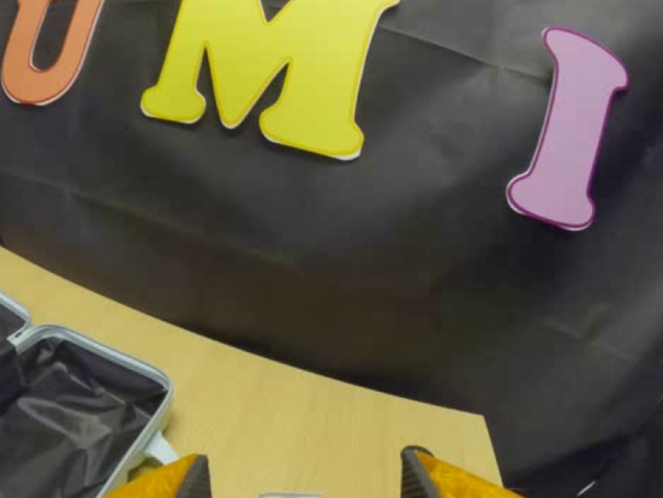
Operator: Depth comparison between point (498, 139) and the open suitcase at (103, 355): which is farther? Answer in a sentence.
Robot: From the camera's viewpoint, the farther of point (498, 139) and the open suitcase at (103, 355) is point (498, 139).
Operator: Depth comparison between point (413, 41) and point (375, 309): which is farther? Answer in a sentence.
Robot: From the camera's viewpoint, the farther of point (413, 41) and point (375, 309) is point (375, 309).
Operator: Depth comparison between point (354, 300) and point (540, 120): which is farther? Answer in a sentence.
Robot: From the camera's viewpoint, the farther of point (354, 300) and point (540, 120) is point (354, 300).
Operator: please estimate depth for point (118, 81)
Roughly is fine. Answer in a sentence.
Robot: Point (118, 81) lies at roughly 646 millimeters from the camera.
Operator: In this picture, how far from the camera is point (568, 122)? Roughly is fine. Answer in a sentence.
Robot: Along the camera's viewing axis, point (568, 122) is 591 millimeters out.
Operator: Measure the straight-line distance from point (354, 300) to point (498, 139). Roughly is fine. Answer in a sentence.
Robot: The distance of point (354, 300) from point (498, 139) is about 354 millimeters.
